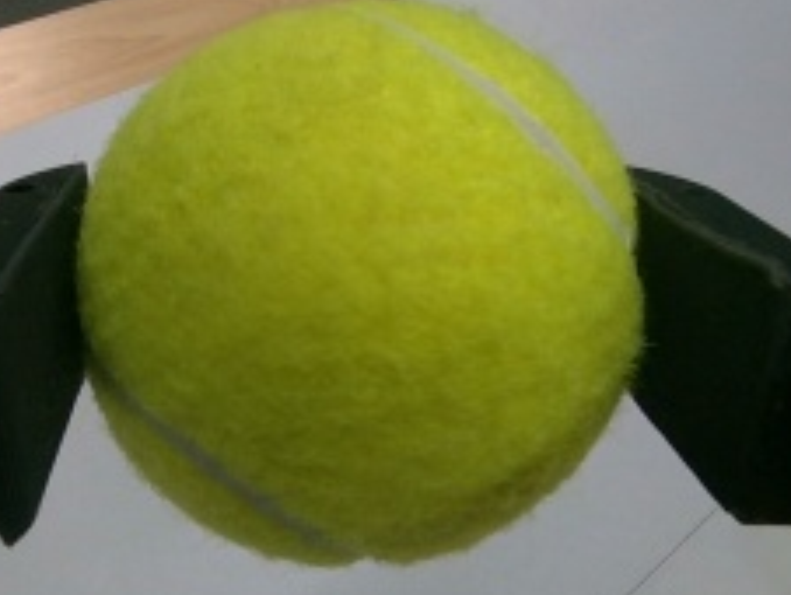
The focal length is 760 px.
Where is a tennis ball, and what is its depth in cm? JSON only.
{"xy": [362, 295], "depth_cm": 7.6}
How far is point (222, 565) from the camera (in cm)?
24.1
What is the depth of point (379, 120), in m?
0.078
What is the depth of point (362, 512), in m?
0.084
